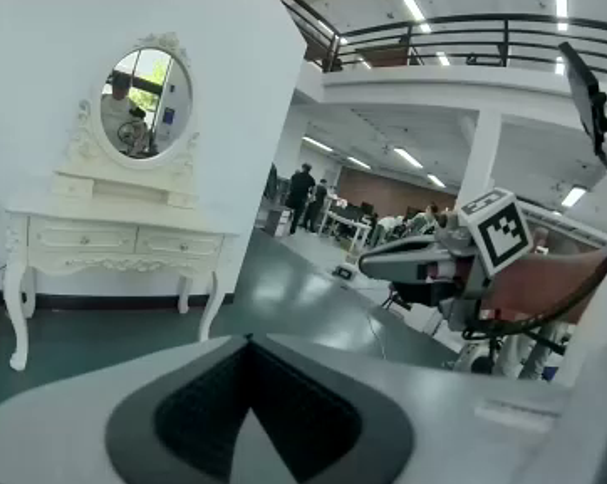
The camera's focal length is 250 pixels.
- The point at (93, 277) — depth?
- about 115.4 centimeters
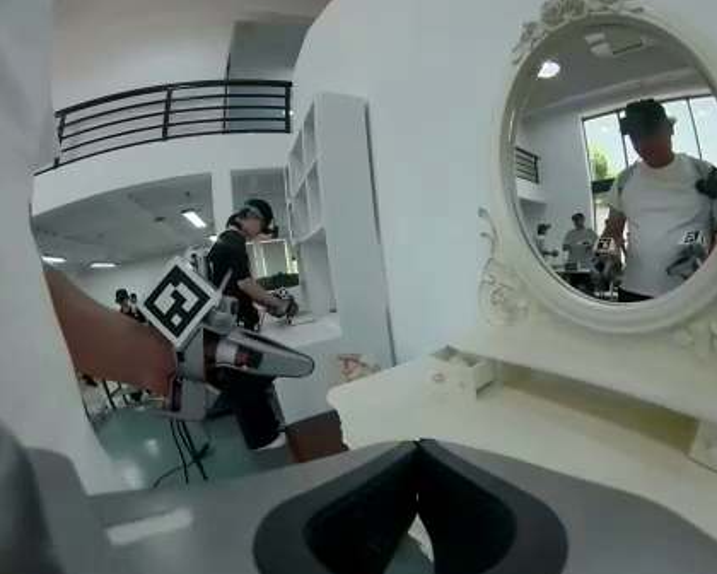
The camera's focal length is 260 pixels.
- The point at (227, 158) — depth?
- about 286.6 centimeters
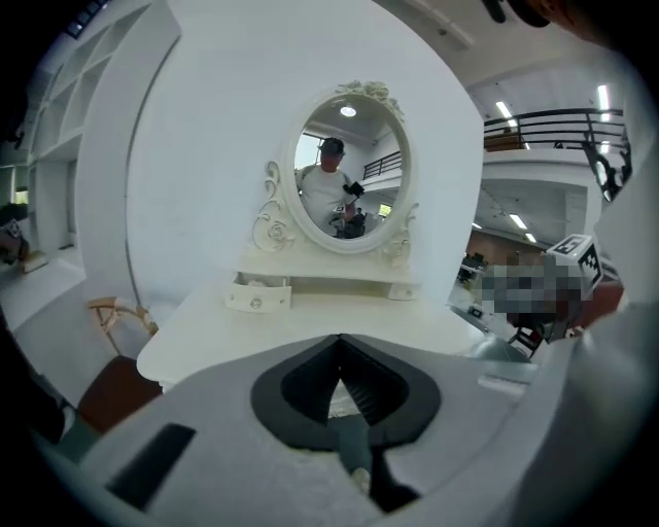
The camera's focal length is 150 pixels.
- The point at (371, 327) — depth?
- about 42.8 centimeters
